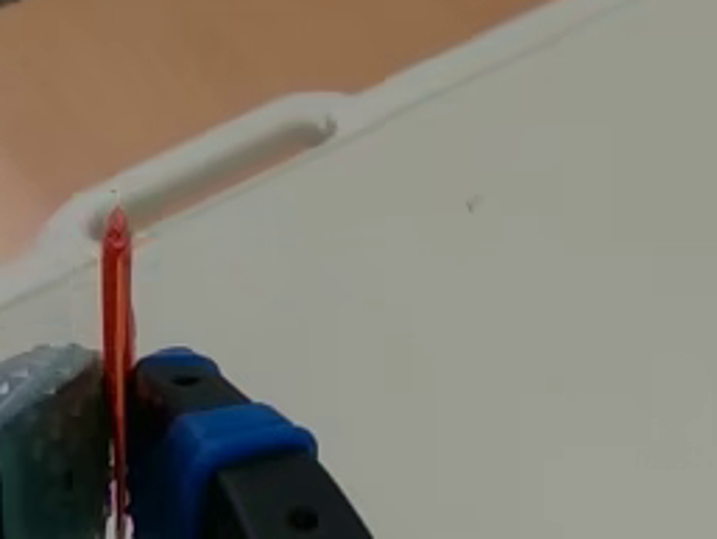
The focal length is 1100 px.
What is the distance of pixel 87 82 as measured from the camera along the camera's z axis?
78.2 centimetres

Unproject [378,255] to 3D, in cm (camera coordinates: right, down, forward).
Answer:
(0.6, -0.4, 38.4)

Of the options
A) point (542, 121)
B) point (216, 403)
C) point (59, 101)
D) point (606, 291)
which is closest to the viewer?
point (216, 403)

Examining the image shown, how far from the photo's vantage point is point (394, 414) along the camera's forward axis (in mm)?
345

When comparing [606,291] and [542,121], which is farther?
[542,121]

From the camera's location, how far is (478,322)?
0.366 metres

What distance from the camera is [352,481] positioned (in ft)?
1.086

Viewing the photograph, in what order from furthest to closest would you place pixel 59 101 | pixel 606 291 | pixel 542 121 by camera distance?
pixel 59 101, pixel 542 121, pixel 606 291

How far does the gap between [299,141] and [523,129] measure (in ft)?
0.274

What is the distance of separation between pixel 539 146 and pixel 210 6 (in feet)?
1.556

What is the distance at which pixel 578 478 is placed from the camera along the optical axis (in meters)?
0.329

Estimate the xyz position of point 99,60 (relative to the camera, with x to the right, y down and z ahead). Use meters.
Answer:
(-0.190, -0.153, 0.797)

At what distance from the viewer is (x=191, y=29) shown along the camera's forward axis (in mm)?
810

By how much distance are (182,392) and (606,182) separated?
0.308m

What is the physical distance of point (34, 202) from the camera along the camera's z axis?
711 mm

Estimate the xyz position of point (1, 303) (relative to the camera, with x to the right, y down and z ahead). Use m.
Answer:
(-0.126, 0.012, 0.376)

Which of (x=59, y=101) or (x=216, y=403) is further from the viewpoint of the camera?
(x=59, y=101)

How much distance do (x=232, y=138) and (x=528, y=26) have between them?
0.409 feet

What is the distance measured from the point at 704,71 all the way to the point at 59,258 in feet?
0.815

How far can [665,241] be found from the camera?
1.255 feet

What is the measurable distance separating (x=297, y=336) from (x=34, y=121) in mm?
464

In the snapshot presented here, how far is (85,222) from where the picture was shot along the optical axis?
40.5 cm
